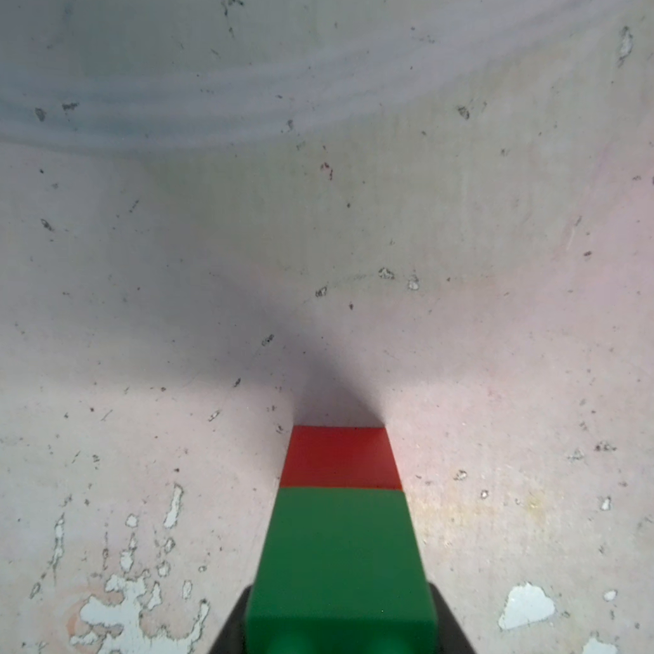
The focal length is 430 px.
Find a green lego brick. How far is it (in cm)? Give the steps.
Pixel: (341, 566)
Endpoints: (251, 594), (431, 594)
Size in pixels = 431 - 251 = 180 px
Real size ≈ 3.0 cm
Depth = focal length × real size / size in pixels = 430 × 3.0 / 180 = 7.2 cm
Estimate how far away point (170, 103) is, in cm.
12.2
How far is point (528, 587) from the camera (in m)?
0.156
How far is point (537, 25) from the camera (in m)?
0.118
